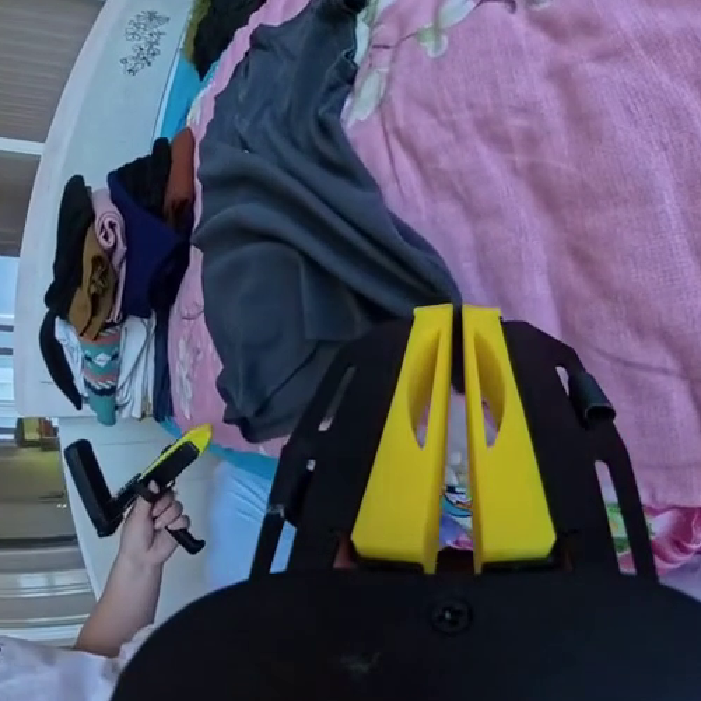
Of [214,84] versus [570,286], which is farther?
[214,84]

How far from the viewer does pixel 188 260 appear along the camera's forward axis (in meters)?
0.871

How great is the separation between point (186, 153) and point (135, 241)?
0.847 feet

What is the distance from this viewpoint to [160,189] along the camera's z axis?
32.51 inches

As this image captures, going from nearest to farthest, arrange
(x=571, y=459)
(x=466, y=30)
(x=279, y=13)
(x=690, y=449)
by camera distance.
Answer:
(x=571, y=459) < (x=690, y=449) < (x=466, y=30) < (x=279, y=13)

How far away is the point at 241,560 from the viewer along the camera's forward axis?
60.8 centimetres

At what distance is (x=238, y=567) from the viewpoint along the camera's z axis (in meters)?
0.597

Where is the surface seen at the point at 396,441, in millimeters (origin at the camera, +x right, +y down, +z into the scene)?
(9, 19, 79)

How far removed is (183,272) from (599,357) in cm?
90.7

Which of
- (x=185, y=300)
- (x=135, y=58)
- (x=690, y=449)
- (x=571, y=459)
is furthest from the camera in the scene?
(x=135, y=58)

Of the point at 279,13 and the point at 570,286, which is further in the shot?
the point at 279,13

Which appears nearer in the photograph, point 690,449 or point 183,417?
point 690,449

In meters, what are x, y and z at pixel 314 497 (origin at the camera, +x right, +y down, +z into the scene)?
(-0.008, 0.027, 0.072)

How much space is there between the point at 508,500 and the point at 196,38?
1.523 m

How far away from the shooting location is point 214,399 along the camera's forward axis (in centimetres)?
68.9

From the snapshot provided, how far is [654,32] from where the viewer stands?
111 millimetres

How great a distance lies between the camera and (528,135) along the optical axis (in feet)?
0.591

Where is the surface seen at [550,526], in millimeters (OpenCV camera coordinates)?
(32, 31, 58)

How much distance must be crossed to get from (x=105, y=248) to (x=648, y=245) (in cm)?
93.1

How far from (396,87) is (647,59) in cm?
20.0

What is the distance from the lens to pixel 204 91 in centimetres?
92.1

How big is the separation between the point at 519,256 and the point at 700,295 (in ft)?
0.320

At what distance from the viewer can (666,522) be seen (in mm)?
152
